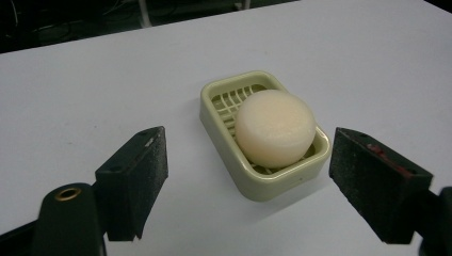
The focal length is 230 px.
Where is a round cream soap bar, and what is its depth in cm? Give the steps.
Pixel: (275, 121)
Opposite edges: (238, 111), (308, 146)
Size in pixels = sqrt((308 - 238)**2 + (146 - 111)**2) = 78 px
Actual size ~ 6.3 cm
Distance = focal length * actual size / size in pixels = 230 * 6.3 / 78 = 18.6 cm
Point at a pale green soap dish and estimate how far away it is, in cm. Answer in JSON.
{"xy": [262, 182], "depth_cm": 17.3}
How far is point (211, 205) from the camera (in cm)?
19.1
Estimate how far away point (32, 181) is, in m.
0.193
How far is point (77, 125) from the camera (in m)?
0.230
